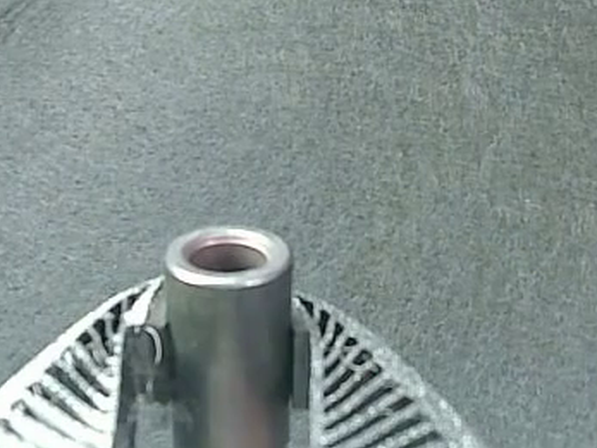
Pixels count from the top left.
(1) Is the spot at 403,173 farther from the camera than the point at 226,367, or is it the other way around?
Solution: The spot at 403,173
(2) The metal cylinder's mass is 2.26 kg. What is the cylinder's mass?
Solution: 2.26 kg
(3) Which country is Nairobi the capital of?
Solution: Kenya
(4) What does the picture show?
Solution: It shows a gripper with ribbed fingers around a hollow metallic cylinder, against a plain textured surface.
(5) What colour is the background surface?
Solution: The background surface is grey.
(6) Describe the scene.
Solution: A hollow metallic cylinder stands upright between the ribbed, pale fingers of a gripper at the bottom of the view. Behind it is a plain, grey, finely textured surface. Nothing else is clearly visible on that surface.
